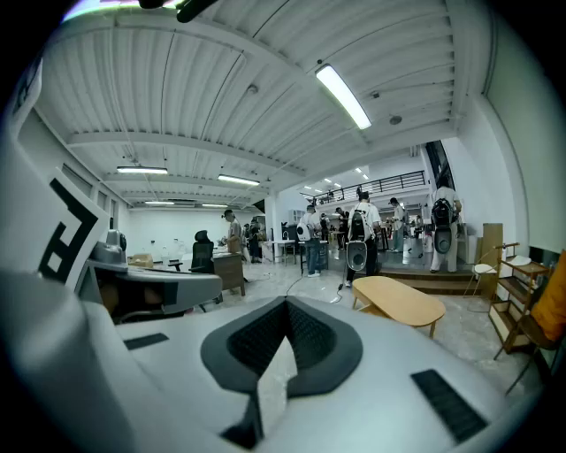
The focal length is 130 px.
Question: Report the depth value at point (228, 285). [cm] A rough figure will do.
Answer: 193cm

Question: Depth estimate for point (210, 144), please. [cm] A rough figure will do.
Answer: 199cm

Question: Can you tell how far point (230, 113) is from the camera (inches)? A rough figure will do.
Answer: 58in

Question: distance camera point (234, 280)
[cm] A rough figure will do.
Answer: 200cm

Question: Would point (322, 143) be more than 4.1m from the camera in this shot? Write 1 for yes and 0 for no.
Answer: 0

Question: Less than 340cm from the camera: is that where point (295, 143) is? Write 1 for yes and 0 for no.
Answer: 1

